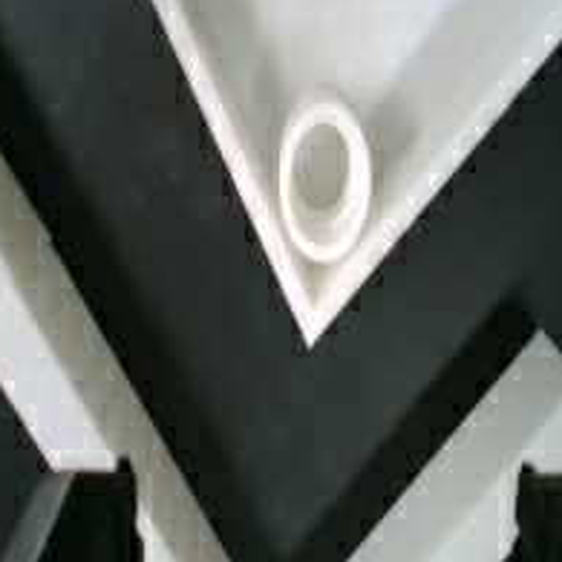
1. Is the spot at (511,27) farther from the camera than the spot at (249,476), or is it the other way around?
The spot at (249,476).
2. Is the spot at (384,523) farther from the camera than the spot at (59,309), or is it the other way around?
The spot at (384,523).
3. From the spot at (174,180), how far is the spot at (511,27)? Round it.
14 centimeters.
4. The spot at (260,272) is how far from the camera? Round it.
19 centimeters.
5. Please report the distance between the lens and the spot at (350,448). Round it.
21 centimeters.
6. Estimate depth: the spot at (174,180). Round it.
19 centimeters.
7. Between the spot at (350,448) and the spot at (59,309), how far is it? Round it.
13 centimeters.
